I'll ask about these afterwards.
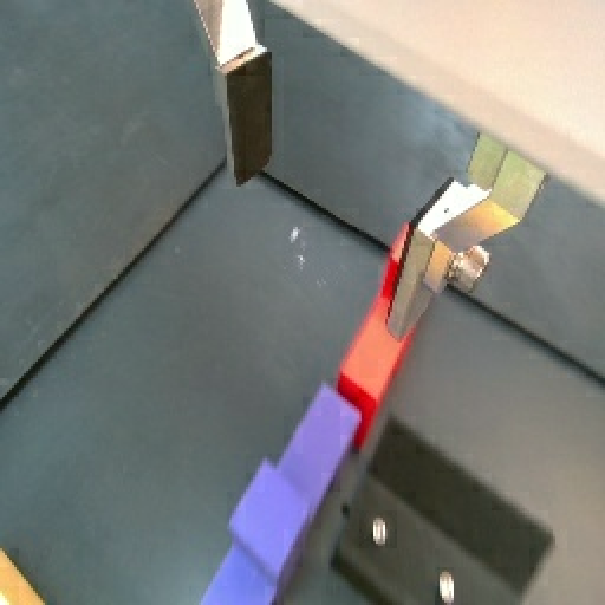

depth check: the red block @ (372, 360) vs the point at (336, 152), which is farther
point at (336, 152)

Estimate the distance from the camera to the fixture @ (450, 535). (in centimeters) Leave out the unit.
26.5

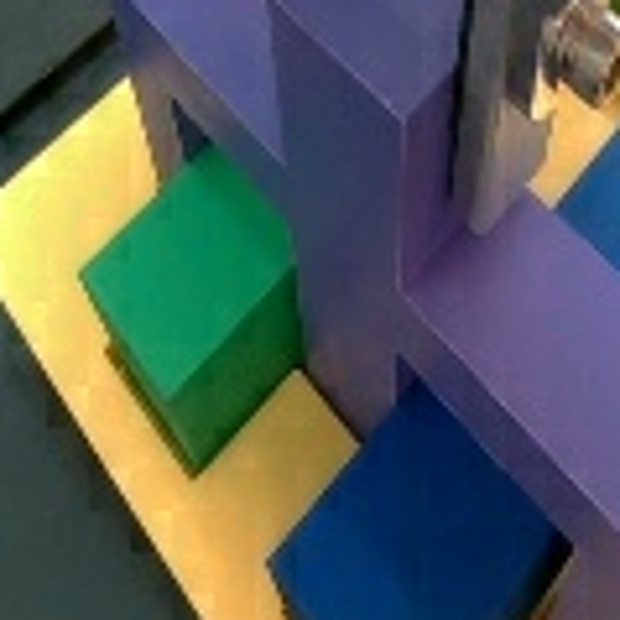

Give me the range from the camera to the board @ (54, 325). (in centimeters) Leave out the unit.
22.5

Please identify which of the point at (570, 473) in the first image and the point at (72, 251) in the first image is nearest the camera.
point at (570, 473) in the first image

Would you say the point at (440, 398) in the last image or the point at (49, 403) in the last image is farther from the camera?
point at (49, 403) in the last image

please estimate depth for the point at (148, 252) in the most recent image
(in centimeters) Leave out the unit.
19.4

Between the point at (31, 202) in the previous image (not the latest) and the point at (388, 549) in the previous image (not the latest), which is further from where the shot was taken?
point at (31, 202) in the previous image (not the latest)

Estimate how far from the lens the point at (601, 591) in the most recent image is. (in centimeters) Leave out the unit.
14.0

